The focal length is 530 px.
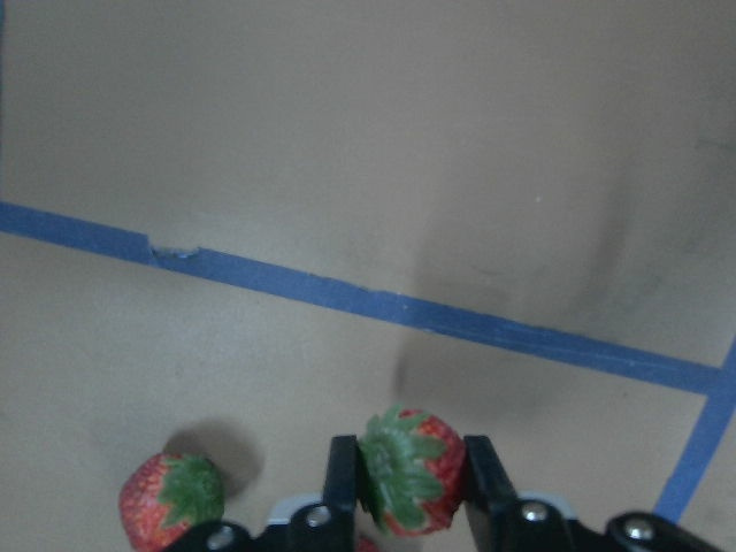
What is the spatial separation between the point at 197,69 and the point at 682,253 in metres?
0.151

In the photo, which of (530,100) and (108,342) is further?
(108,342)

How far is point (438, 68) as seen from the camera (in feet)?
0.487

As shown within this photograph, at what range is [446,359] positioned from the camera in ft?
0.564

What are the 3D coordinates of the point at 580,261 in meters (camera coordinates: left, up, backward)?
(-0.063, 0.005, -0.160)

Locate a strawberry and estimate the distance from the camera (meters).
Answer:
(411,474), 0.129 meters

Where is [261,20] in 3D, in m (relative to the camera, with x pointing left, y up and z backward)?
(0.030, 0.071, -0.148)

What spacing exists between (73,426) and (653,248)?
0.201m

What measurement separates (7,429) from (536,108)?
208 millimetres

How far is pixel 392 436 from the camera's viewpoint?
0.136 m

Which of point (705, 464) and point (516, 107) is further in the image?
point (705, 464)

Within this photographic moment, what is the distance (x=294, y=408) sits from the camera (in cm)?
18.1

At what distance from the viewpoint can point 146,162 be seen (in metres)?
0.161

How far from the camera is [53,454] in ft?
0.631

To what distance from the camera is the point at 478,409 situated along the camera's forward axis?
0.176 meters

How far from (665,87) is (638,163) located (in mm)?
21

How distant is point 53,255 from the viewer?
6.73 inches

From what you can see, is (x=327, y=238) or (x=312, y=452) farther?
(x=312, y=452)
